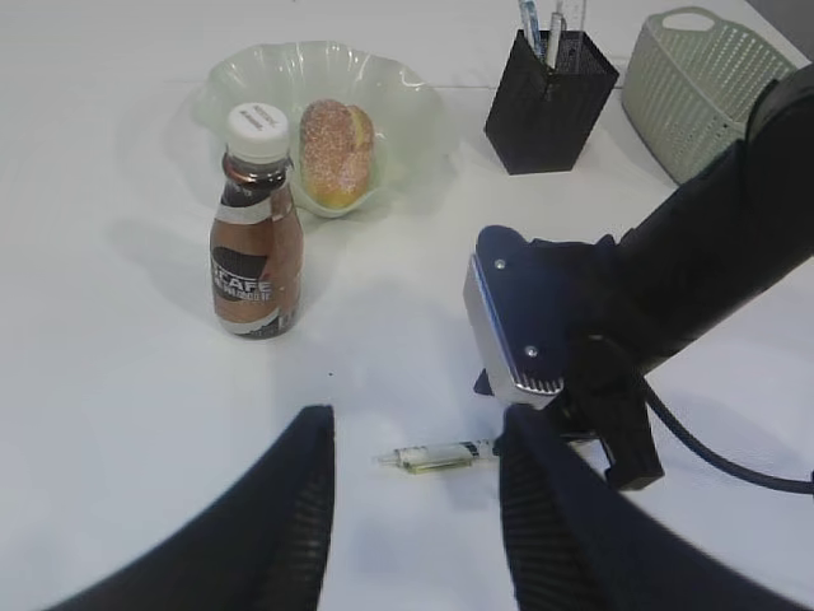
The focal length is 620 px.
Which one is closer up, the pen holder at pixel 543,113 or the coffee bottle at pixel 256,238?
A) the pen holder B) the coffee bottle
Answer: B
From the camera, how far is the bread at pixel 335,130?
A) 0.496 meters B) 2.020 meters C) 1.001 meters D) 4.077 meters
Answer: A
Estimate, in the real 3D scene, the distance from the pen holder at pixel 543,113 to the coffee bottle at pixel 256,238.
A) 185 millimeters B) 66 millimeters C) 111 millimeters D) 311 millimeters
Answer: D
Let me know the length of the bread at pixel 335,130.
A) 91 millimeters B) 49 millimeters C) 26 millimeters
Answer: A
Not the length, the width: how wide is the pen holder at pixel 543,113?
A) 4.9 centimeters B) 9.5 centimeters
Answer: B
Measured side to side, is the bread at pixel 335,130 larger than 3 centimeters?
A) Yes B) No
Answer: A
